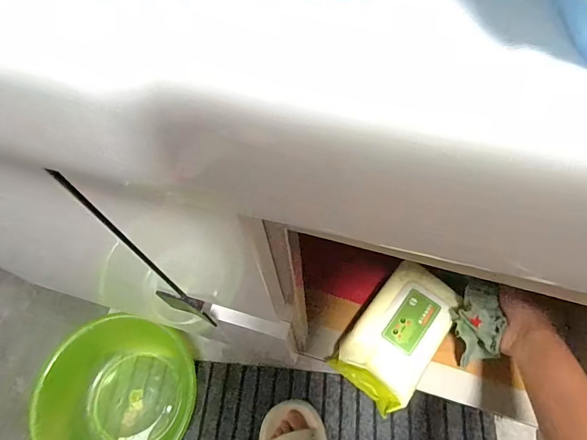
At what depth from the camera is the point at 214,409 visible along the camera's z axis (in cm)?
75.8

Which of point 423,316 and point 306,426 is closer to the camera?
point 423,316

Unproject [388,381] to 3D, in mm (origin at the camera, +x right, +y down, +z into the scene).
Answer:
(110, 187, 460)

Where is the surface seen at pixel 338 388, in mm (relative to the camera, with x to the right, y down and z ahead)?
(86, 324, 762)

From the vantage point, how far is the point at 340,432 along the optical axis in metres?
0.732

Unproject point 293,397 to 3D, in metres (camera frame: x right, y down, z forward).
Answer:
(0.001, 0.341, 0.761)

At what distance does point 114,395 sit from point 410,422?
1.855 ft

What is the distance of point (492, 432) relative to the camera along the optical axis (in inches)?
28.41

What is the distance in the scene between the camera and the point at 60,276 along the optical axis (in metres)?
0.678

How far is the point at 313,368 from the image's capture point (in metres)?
0.791

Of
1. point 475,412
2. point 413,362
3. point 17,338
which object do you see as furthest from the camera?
point 475,412

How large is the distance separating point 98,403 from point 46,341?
0.173 m

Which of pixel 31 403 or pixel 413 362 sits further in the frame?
pixel 31 403

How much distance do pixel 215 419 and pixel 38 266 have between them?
0.416m

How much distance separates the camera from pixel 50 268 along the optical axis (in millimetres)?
652

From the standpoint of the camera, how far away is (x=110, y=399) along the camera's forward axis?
770 millimetres

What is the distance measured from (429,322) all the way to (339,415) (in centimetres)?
37.0

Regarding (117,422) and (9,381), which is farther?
(117,422)

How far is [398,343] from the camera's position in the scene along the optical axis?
1.543ft

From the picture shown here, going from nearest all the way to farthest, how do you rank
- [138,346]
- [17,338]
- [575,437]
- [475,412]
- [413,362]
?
[575,437] → [413,362] → [17,338] → [475,412] → [138,346]

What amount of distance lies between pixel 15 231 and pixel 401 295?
1.813 feet

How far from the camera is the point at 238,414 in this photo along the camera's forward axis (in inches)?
29.62

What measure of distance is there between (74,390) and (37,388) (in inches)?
2.72
